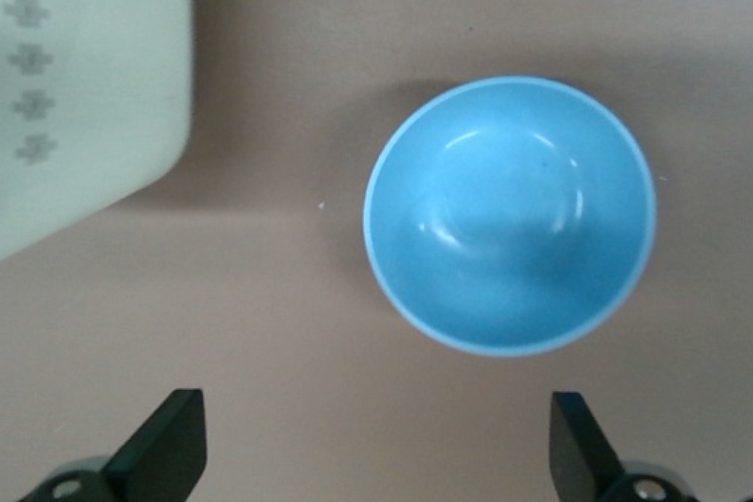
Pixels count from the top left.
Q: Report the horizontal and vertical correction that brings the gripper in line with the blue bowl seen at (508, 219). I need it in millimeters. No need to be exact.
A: 61 to the right, 41 up
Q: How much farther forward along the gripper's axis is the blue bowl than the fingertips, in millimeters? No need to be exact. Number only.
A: 155
